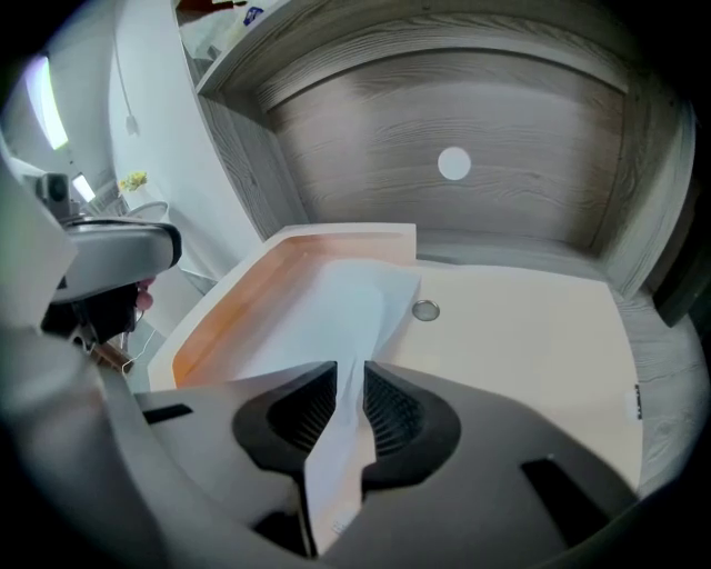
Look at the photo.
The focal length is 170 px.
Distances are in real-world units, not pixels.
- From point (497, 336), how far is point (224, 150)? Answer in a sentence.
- It's about 42.8 cm.
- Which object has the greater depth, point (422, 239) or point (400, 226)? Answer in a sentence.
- Point (422, 239) is further away.
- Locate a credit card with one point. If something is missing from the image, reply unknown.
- unknown
